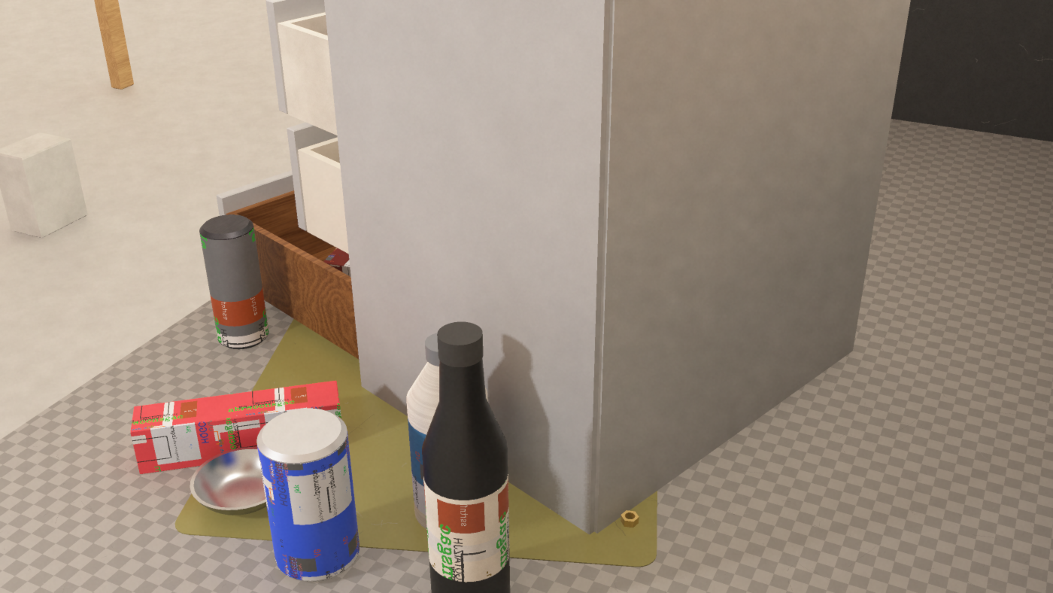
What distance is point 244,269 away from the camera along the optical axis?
3.593 feet

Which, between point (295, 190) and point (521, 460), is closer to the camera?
point (521, 460)

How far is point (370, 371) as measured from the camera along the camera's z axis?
3.449ft

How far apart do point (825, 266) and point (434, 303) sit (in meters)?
0.368

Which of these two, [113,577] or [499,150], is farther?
[113,577]

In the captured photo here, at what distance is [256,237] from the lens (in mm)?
1165

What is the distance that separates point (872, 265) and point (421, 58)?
69.4cm

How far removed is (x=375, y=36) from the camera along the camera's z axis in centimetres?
85.6

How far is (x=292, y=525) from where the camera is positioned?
809mm

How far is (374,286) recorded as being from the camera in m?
0.991

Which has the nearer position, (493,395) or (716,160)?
(716,160)

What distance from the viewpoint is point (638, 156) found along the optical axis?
0.749 meters

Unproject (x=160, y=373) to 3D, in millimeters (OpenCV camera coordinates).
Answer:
(-369, 78, 1099)

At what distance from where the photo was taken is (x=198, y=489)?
0.913 meters

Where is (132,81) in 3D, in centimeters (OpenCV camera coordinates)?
(-141.2, -76.8, 389.8)

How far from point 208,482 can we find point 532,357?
30.6 cm

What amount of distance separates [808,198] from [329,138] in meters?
0.457
